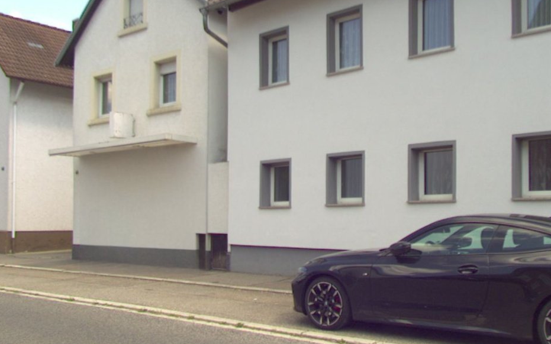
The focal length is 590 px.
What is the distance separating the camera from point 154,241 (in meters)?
15.7

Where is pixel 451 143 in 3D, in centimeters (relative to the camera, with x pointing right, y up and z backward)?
(303, 46, -1008)

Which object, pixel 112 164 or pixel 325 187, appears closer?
pixel 325 187

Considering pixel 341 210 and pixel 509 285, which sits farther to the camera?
pixel 341 210

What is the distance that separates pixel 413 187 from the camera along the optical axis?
34.9 ft

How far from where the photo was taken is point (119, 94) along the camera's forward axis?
1695 cm

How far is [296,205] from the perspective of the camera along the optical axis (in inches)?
486

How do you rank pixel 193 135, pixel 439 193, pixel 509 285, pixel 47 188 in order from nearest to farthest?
pixel 509 285 < pixel 439 193 < pixel 193 135 < pixel 47 188

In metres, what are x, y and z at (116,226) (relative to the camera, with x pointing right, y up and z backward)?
(-4.52, -1.52, -16.87)

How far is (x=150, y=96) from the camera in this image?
52.6 feet

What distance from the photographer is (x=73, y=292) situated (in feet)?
38.0

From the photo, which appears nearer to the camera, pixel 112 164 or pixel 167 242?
pixel 167 242

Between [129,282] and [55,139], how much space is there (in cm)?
1152

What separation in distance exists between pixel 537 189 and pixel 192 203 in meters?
8.08

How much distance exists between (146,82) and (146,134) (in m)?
1.37

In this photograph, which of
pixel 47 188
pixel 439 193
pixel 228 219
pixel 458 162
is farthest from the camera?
pixel 47 188

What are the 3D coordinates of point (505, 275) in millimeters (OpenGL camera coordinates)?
(2269, -996, -5710)

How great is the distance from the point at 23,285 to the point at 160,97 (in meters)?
5.88

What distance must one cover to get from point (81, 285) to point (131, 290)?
176cm

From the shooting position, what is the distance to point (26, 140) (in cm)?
2213

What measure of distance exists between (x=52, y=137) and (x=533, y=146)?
18.4 meters

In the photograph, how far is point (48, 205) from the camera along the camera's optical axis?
74.0 feet

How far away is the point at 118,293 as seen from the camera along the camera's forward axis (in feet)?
37.3
